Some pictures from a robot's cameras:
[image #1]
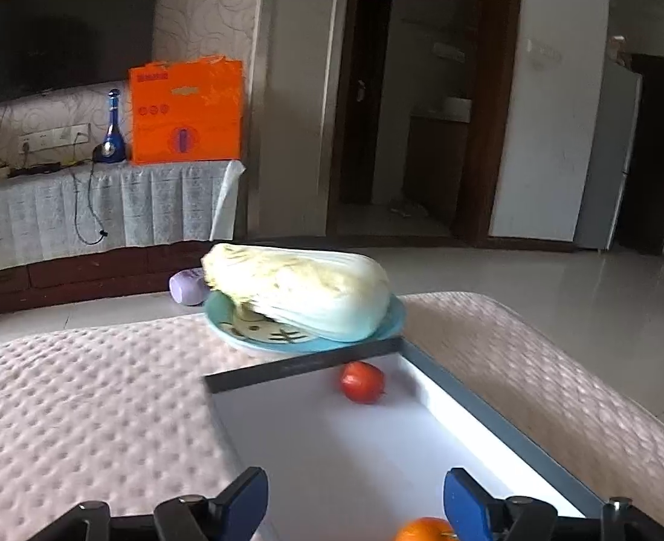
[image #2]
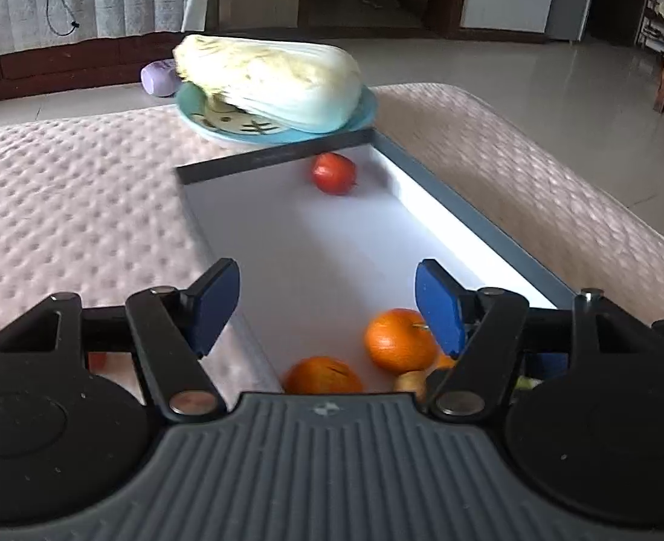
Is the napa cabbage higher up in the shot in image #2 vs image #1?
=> yes
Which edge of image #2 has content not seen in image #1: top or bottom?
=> bottom
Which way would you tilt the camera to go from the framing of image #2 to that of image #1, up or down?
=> up
